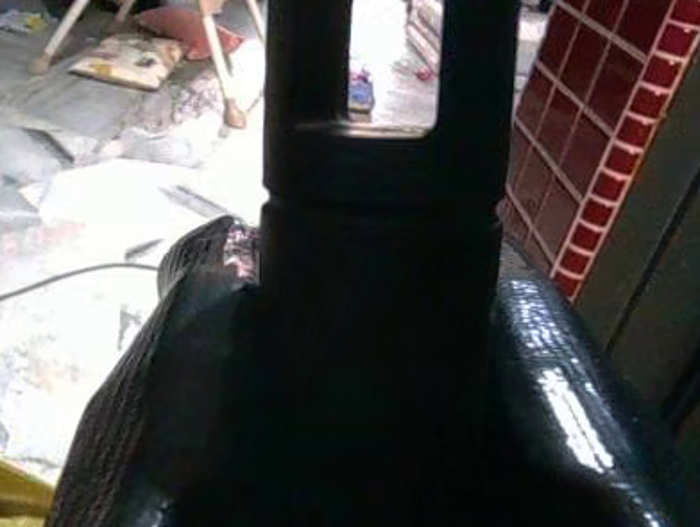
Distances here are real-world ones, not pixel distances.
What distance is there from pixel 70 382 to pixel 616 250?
89.5 cm

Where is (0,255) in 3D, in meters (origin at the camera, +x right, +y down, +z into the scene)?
(-0.650, -0.014, 1.313)

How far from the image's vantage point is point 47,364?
3.689 ft

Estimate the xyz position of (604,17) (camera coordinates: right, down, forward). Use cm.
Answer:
(16.0, -15.6, 47.0)

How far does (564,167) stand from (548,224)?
41 millimetres

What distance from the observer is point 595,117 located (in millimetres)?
467

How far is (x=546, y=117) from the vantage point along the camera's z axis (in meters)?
0.53

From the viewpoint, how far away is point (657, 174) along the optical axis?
437 mm

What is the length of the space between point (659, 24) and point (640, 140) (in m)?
0.07

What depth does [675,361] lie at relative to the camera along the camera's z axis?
503 millimetres

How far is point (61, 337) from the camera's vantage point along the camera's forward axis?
1178 mm

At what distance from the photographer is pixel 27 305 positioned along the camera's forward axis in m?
1.22

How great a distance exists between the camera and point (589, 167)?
46.8 centimetres

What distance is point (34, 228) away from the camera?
1402 mm

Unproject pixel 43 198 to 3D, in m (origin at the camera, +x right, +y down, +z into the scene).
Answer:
(-0.649, -0.138, 1.496)
